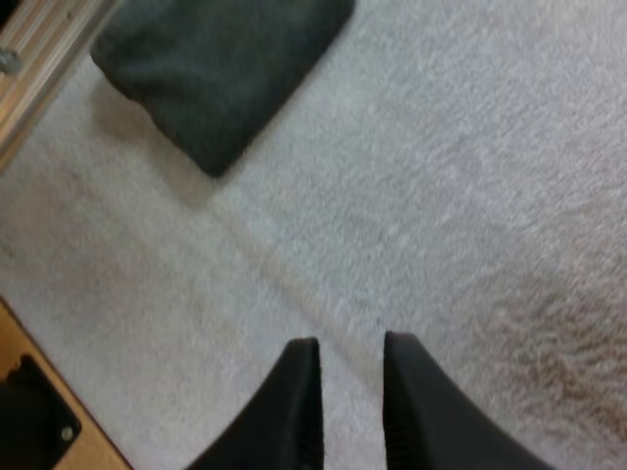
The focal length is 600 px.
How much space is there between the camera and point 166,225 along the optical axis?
0.398 metres

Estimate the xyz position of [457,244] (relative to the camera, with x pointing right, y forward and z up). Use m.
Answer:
(0.073, 0.322, 0.000)

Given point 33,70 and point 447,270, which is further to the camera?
point 33,70

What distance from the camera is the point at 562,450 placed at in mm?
285

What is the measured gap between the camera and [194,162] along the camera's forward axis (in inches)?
15.67

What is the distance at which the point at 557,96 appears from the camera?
0.316 m

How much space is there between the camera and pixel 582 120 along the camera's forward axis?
0.309 m

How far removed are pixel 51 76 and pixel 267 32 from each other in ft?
0.655

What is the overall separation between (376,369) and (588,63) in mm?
196

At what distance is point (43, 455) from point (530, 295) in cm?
31.5

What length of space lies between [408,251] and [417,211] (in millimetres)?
23

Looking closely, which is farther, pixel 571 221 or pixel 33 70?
pixel 33 70

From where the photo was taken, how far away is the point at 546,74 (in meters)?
0.320

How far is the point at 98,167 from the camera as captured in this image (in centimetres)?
42.9

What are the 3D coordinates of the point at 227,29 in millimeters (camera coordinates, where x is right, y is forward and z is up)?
(-60, 386, 138)

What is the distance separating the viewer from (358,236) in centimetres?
34.5

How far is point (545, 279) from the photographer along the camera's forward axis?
0.992 feet

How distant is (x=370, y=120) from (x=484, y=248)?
0.334 feet

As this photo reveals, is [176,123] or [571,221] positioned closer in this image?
[571,221]

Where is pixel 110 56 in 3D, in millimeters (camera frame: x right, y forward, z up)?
(-142, 405, 127)

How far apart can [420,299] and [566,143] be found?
0.362ft
